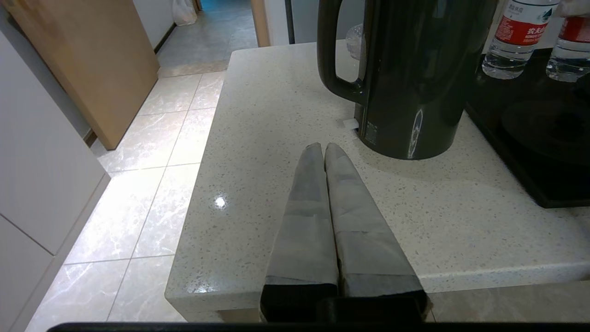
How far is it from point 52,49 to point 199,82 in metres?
1.334

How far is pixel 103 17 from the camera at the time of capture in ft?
6.966

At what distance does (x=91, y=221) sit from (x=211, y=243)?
158.6 centimetres

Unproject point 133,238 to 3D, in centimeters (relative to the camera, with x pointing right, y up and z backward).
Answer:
(-79.3, -32.5, -146.0)

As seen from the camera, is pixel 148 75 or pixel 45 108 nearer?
pixel 45 108

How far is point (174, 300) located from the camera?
293 mm

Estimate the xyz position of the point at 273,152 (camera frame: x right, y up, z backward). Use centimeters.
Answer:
(-3.4, 2.7, -44.5)

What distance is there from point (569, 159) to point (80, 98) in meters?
2.132

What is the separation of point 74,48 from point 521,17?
2129mm

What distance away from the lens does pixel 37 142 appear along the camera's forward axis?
4.327 feet

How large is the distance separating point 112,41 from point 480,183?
2.595m

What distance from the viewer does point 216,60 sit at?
127.49 inches

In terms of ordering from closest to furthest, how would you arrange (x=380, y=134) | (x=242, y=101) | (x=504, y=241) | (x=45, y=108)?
(x=504, y=241)
(x=380, y=134)
(x=242, y=101)
(x=45, y=108)

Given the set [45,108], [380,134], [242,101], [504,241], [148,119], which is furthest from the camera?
[148,119]

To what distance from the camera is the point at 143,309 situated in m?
1.195

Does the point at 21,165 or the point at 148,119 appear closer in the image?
the point at 21,165

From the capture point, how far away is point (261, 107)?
1.775 ft

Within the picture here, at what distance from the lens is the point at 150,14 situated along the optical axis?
11.136 feet

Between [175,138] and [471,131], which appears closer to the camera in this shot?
[471,131]

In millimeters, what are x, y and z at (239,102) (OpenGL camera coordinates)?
(-106, 127, -558)

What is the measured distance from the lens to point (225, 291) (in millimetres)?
293

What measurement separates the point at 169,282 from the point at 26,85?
1508 millimetres

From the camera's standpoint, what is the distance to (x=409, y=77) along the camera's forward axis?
0.336 meters
